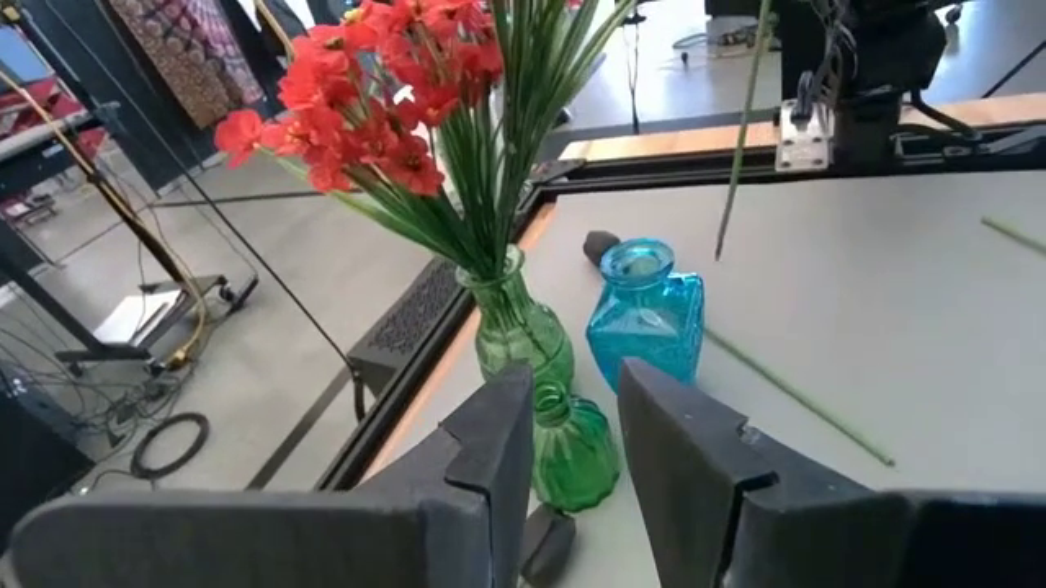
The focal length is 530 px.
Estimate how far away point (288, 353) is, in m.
2.34
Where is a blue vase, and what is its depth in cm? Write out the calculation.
Location: (648, 317)
Opposite edges: (594, 315), (701, 315)
Size in pixels = 701 - 594 = 107 px
True size: about 7.0 cm
Distance from the camera = focal length * true size / size in pixels = 530 * 7.0 / 107 = 34.7 cm
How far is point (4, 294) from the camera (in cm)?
264.5
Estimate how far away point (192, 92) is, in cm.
414.8
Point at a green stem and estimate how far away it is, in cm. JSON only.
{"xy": [721, 342], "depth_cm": 43.2}
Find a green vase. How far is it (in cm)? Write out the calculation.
Location: (576, 451)
Opposite edges: (573, 512), (578, 398)
Size in pixels = sqrt((578 - 573)^2 + (512 - 398)^2) = 114 px
True size: about 7.5 cm
Distance from the camera = focal length * true size / size in pixels = 530 * 7.5 / 114 = 34.9 cm
